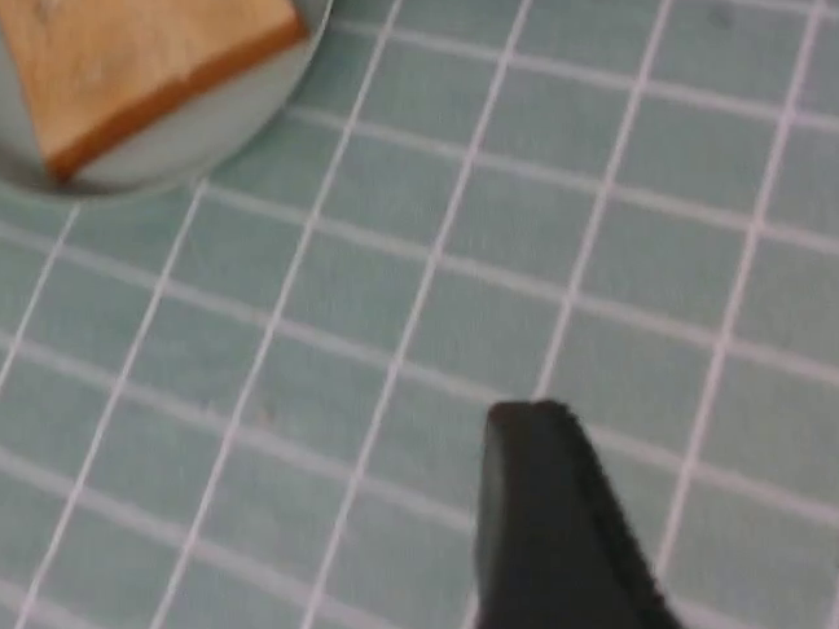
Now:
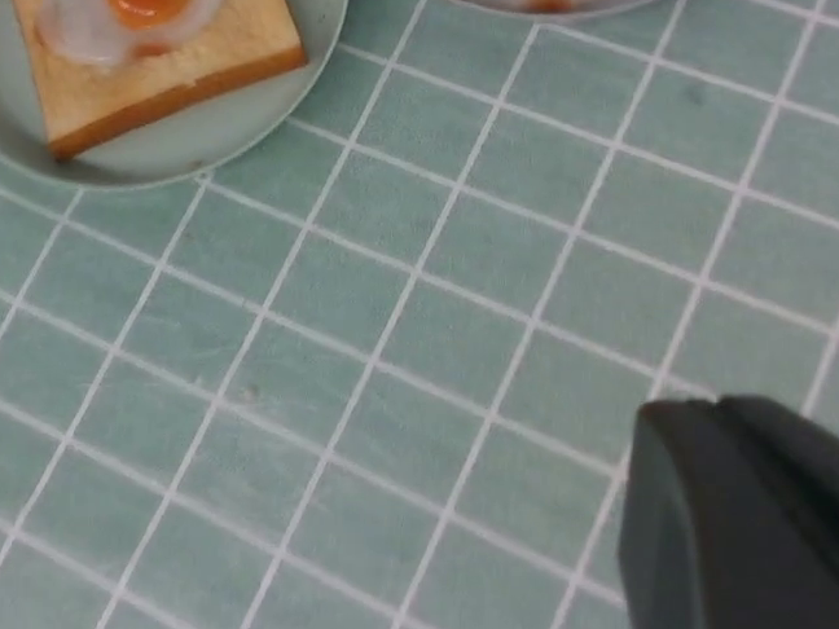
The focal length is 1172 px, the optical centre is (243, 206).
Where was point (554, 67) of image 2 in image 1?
[563, 10]
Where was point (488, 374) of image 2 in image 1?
[525, 364]
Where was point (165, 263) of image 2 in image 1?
[166, 280]
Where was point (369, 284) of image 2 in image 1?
[385, 276]
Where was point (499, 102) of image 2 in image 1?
[506, 57]
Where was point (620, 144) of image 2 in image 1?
[645, 83]
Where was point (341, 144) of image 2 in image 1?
[341, 125]
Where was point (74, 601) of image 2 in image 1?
out of view
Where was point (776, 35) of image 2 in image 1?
out of view
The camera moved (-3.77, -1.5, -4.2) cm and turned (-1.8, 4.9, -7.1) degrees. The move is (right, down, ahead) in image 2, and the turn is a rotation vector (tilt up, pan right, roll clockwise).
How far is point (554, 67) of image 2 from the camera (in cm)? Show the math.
In image 1: (563, 10)
Lens distortion: small
Without the rotation = (563, 10) rotated by (1.8, -4.9, 7.1) degrees = (483, 11)
Shift in x = 483 - 554 = -71 px
Pixels from centre = 483 - 243 = 240 px
Depth = (focal length * move right - pixels from centre * move ahead) / shift = (1172 * (-3.77) - 240 * (-4.2)) / (-71) = (-4418.44 - (-1008)) / (-71) = -3410.44 / (-71) = 48.0 cm
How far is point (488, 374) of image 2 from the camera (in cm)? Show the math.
In image 1: (525, 364)
Lens distortion: small
Without the rotation = (525, 364) rotated by (1.8, -4.9, 7.1) degrees = (401, 351)
Shift in x = 401 - 488 = -87 px
Pixels from centre = 401 - 243 = 158 px
Depth = (focal length * move right - pixels from centre * move ahead) / shift = (1172 * (-3.77) - 158 * (-4.2)) / (-87) = (-4418.44 - (-663.6)) / (-87) = -3754.84 / (-87) = 43.2 cm
